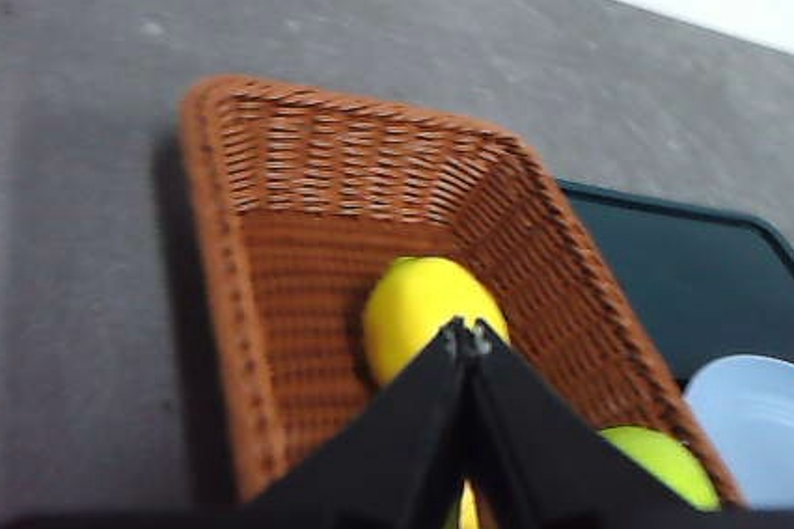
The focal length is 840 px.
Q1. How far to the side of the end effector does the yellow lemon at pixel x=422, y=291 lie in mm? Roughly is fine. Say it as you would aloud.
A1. left by eighteen millimetres

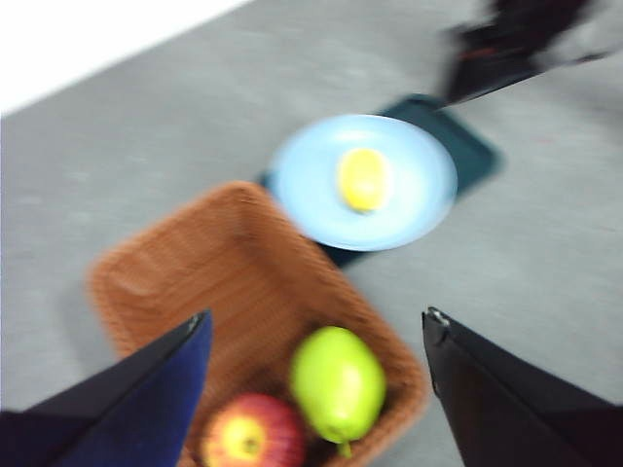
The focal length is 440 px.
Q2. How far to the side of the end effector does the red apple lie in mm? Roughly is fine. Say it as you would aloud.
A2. left by eight millimetres

